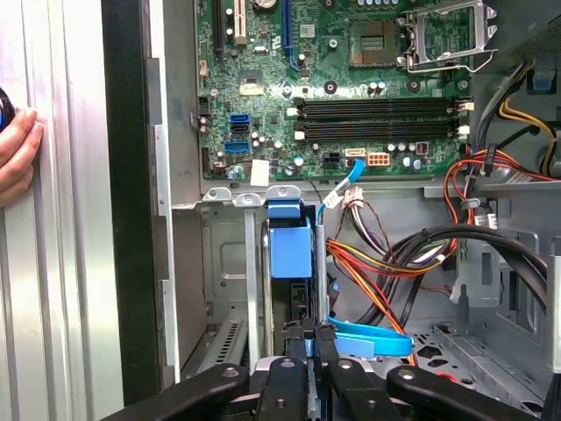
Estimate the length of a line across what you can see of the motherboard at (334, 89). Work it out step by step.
Actual size ≈ 24.4 cm
Opposite edges: (198, 89), (469, 89)
Size in the image = 469 − 198 = 271 px
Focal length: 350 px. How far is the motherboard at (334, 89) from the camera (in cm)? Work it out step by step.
Depth = focal length × actual size ÷ size in the image = 350 × 24.4 ÷ 271 = 31.5 cm
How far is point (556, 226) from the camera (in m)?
0.21
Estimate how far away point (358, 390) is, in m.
0.10
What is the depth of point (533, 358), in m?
0.24
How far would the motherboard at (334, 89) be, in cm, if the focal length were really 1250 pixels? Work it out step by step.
Depth = focal length × actual size ÷ size in the image = 1250 × 24.4 ÷ 271 = 112.5 cm
